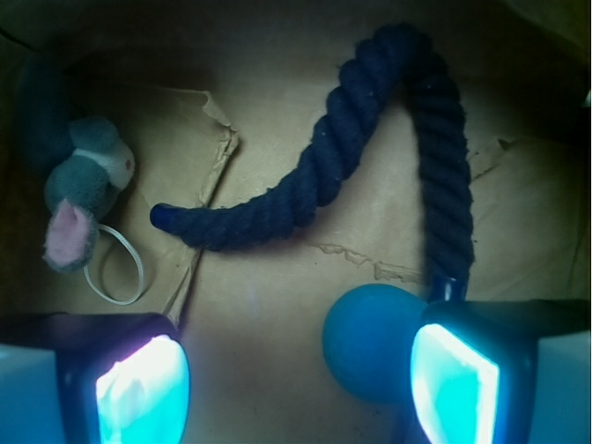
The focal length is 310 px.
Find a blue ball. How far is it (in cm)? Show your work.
Location: (373, 323)
Edge pixels: (361, 398), (380, 284)
Size in pixels = √((380 - 361)² + (398 - 284)²) = 116 px
Actual size ≈ 3.8 cm
Distance = focal length · actual size / size in pixels = 310 · 3.8 / 116 = 10.2 cm
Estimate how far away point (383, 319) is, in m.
0.097
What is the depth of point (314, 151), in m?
0.090
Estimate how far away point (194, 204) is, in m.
0.137
